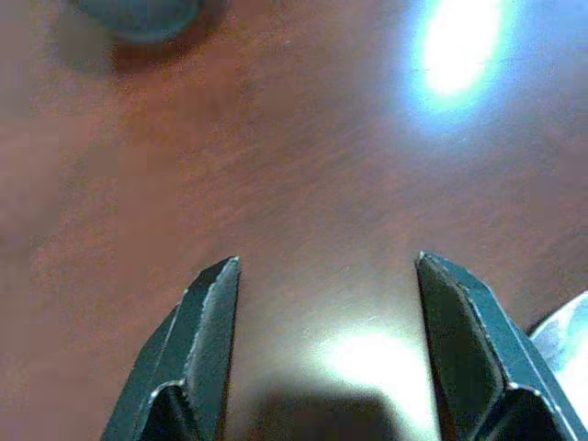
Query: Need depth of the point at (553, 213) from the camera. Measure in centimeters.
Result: 11.8 centimeters
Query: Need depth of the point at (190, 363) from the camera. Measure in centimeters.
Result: 7.0 centimeters
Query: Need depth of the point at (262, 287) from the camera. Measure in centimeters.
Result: 11.3 centimeters
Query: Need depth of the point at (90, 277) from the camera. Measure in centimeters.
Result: 11.8 centimeters
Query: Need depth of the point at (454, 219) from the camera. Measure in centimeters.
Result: 11.8 centimeters
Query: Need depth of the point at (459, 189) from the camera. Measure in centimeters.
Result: 12.2 centimeters
